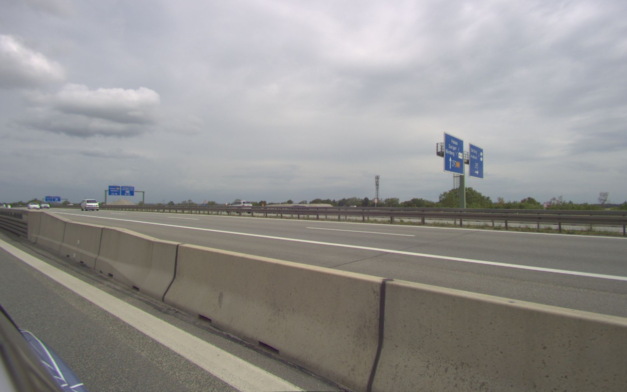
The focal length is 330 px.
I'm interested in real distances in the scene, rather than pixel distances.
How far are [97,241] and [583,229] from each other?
741 inches

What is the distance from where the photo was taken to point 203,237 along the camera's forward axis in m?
13.5

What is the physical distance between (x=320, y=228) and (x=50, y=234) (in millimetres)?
10885

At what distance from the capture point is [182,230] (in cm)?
1702

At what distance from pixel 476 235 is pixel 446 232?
1588 millimetres

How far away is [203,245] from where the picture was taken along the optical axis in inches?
426

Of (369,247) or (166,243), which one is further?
(166,243)

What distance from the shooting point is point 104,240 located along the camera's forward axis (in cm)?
699

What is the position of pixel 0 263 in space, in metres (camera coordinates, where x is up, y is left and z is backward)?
(-1.64, 7.62, -8.05)

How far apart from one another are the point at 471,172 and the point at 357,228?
31.7 meters

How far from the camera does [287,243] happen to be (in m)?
11.0

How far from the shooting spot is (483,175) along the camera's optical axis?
4528 centimetres

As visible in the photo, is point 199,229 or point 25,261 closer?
point 25,261

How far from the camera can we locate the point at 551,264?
7001 millimetres

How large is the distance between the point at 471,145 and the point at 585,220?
31.6 m

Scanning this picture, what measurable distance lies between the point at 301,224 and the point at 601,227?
14.3 meters

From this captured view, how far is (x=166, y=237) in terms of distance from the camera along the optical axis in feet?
43.9

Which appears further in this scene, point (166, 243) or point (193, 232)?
point (193, 232)

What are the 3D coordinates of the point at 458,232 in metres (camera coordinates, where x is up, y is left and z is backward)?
(-1.54, -6.31, -13.69)

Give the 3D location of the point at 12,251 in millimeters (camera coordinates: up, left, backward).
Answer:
(-1703, 9203, -10138)

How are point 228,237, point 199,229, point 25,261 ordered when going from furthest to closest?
point 199,229, point 228,237, point 25,261

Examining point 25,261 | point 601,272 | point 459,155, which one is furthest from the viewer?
point 459,155

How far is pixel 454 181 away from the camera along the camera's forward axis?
4183cm
